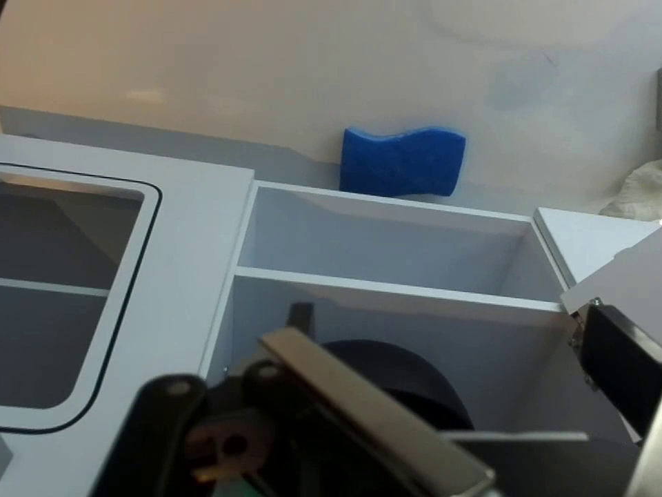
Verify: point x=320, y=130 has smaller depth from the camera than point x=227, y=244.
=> no
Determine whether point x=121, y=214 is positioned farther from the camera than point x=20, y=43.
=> no
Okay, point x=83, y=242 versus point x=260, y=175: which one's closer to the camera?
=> point x=83, y=242
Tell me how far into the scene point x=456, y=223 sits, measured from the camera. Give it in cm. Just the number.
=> 44.2
